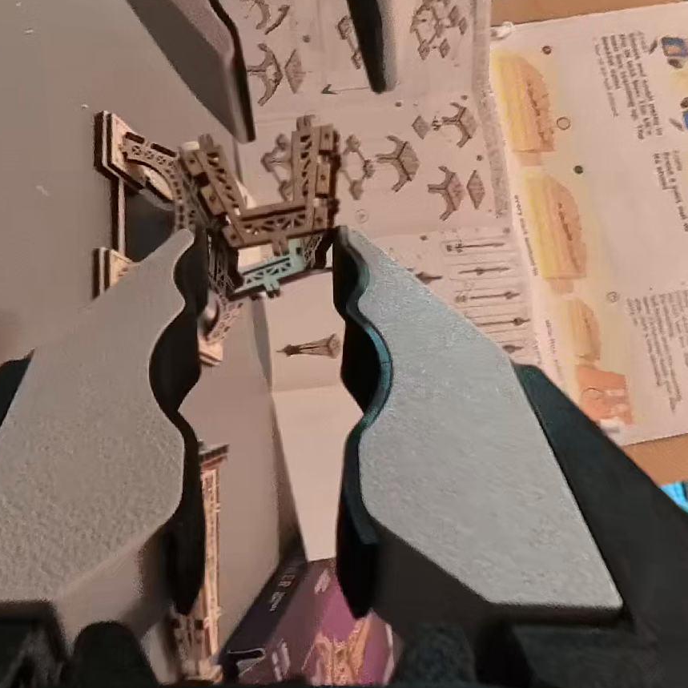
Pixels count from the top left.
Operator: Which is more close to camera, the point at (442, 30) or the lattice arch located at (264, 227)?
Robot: The nearer one is the lattice arch located at (264, 227).
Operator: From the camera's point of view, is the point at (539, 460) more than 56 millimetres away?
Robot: Yes.
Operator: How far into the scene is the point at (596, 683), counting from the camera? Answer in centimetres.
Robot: Somewhere near 6.3 centimetres.
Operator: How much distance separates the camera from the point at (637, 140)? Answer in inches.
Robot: Estimated at 17.7 inches.
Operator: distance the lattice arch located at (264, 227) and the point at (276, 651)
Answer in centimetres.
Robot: Around 17.8 centimetres, point to point.
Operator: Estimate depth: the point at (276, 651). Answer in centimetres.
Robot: I'd say 25.1 centimetres.
